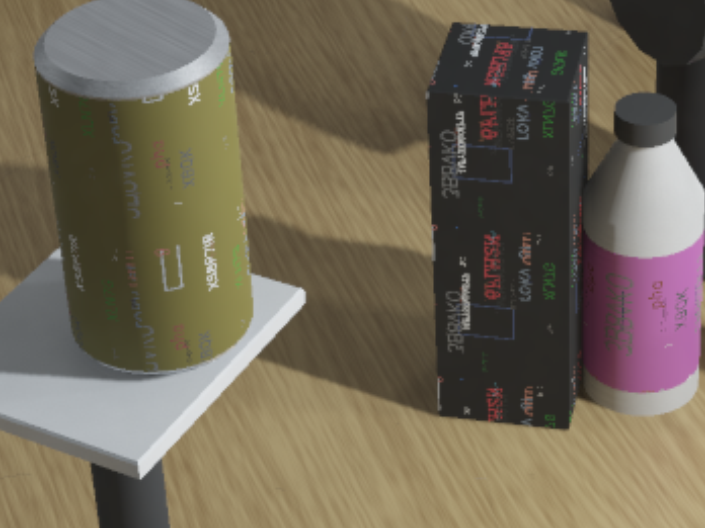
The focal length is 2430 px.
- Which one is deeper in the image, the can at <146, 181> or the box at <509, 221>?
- the box
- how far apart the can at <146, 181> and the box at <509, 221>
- about 40.1 cm
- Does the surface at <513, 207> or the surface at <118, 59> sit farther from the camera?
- the surface at <513, 207>
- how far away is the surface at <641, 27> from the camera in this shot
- about 129.0 cm
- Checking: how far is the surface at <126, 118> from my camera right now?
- about 78.9 cm
